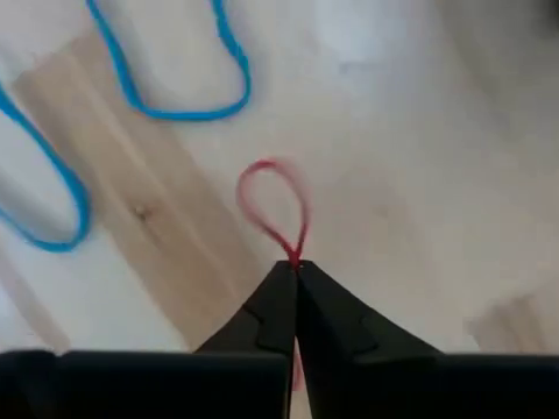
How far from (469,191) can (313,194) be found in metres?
0.06

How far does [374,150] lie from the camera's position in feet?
0.43

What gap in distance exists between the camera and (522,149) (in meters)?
0.13

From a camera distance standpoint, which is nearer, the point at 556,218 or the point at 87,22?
the point at 87,22

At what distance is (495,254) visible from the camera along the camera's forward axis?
139 millimetres

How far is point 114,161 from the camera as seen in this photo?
12.6 cm

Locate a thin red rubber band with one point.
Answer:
(271, 203)

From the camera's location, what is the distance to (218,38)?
0.399 ft

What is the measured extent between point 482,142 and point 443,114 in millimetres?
17

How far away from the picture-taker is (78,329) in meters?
0.13

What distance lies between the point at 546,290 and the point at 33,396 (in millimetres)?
163

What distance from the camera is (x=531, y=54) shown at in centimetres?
12.9

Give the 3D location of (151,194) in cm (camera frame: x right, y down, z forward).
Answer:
(-4.4, -0.5, 12.8)

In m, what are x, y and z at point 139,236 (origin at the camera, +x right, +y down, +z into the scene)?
(-0.050, 0.010, 0.130)

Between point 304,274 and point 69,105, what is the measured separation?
0.315ft

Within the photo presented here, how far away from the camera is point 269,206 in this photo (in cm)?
13.1
